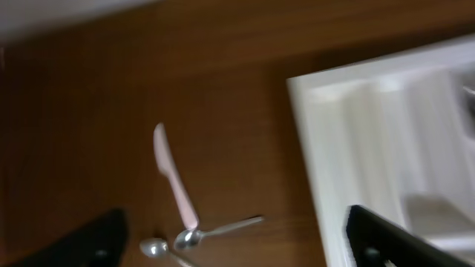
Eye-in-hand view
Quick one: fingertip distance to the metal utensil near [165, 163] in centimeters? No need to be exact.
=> 32 cm.
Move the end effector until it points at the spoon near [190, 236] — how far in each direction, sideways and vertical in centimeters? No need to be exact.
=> Left by 7 cm and down by 24 cm.
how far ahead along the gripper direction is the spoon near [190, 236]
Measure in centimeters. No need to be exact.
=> 20 cm.
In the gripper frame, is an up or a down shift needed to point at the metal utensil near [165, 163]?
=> Down.
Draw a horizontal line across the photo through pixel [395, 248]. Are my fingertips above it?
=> Yes.
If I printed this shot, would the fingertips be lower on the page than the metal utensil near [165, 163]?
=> Yes.
